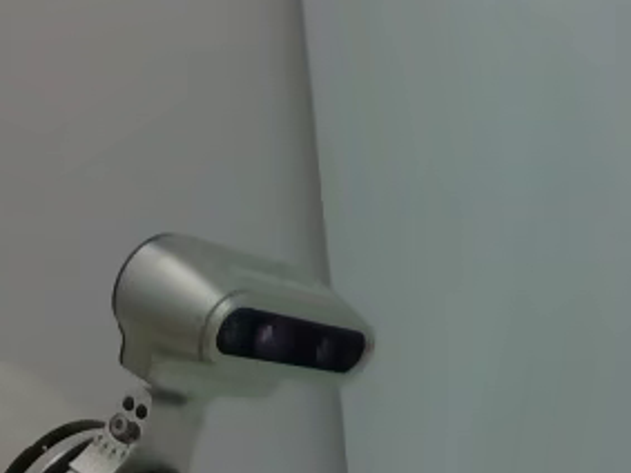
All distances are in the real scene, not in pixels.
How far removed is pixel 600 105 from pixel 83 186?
404 mm

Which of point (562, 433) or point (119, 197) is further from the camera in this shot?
point (119, 197)

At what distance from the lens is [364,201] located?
38.32 inches

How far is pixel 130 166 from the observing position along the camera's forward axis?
38.57 inches

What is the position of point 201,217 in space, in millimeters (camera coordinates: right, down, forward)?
(-82, -13, 1002)

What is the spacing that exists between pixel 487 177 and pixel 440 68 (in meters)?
0.08

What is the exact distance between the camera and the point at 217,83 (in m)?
1.02

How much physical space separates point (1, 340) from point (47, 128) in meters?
0.15

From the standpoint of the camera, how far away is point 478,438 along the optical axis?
0.88 meters

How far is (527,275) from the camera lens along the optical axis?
795 millimetres

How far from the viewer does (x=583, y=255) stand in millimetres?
731

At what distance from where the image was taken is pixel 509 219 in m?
0.80

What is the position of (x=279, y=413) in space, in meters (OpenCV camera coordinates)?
(-0.027, 0.133, 1.016)

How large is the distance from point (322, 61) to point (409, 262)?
17.3 cm

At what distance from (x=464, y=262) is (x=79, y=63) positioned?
0.31 meters

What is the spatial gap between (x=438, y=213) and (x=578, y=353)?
0.16 metres

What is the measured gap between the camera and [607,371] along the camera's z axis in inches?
28.89

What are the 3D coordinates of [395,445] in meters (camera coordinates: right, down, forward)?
(0.057, 0.150, 0.966)

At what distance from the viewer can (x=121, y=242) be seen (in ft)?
3.19
